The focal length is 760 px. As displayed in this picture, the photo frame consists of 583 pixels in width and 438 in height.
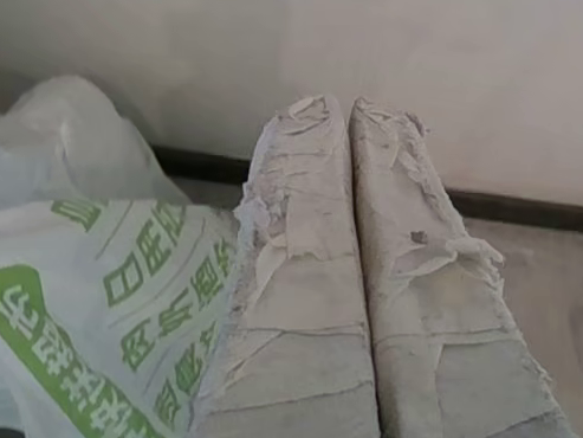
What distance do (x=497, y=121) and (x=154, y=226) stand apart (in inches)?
10.04

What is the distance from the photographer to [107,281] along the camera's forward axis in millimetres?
417

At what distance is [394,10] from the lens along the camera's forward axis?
42.3cm

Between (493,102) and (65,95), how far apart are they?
0.292m

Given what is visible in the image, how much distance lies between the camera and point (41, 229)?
38.0 cm

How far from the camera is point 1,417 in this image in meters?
0.389

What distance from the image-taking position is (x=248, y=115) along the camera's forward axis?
0.601m

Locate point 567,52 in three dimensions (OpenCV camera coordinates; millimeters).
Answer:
(159, -97, 440)

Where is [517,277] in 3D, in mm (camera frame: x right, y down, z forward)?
(203, 52, 697)

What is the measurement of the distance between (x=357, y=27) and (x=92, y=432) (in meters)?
0.267

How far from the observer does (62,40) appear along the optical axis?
518 millimetres

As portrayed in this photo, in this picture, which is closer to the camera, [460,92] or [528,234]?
[460,92]

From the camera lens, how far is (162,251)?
1.492 feet

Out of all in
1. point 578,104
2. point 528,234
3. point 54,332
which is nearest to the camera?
point 54,332

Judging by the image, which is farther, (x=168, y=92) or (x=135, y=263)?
(x=168, y=92)

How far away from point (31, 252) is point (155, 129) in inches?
11.98

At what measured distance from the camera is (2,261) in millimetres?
360

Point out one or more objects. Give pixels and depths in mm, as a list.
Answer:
- floor [549, 295]: 692 mm
